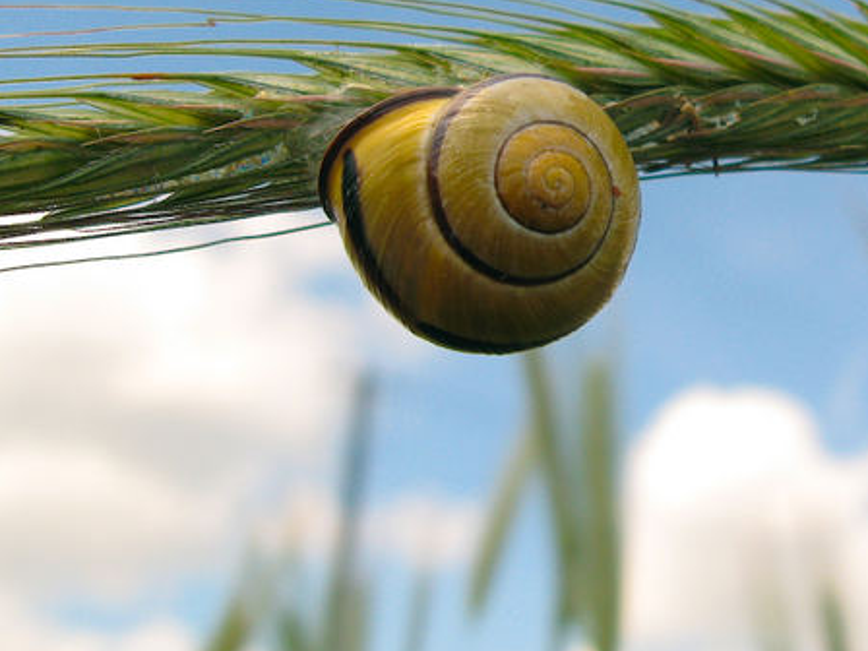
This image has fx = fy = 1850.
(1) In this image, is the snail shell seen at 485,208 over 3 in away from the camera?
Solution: Yes.
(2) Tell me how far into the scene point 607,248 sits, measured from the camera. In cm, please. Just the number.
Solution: 11.8
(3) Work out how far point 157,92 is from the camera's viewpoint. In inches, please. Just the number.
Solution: 4.4
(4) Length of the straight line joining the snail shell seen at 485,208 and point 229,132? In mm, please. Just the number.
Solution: 16
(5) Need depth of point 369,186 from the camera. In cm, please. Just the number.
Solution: 11.5
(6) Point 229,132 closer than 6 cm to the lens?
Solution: No.
